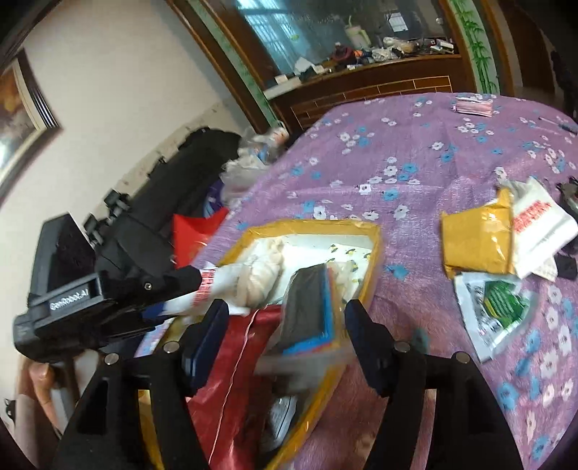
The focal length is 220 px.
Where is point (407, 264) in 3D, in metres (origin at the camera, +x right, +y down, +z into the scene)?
(0.113, 0.018, 0.187)

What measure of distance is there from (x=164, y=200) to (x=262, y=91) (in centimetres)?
89.7

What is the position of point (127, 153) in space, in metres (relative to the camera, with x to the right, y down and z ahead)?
(-0.930, -0.531, 0.975)

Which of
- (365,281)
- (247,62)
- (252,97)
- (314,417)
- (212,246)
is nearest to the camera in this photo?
(314,417)

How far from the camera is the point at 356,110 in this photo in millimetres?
531

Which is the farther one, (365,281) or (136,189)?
(136,189)

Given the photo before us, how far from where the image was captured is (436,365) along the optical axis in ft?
0.202

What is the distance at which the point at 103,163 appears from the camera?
86.7 centimetres

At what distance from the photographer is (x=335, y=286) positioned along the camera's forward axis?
15.8cm

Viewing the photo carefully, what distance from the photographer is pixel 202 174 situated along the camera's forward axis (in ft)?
3.738

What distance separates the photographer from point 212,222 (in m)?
0.861

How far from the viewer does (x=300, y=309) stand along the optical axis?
14.5 cm

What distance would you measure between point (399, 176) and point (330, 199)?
0.107 m

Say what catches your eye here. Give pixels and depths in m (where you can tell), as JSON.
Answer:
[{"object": "green-and-white packet", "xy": [499, 300]}, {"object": "pink packet", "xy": [473, 109]}, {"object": "yellow padded envelope", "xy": [477, 242], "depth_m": 0.121}, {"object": "clear bag", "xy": [311, 307]}]

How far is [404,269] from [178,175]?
46.99 inches

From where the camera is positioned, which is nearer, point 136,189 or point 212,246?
point 212,246

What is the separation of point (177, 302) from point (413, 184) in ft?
0.988

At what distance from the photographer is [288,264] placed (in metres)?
0.258
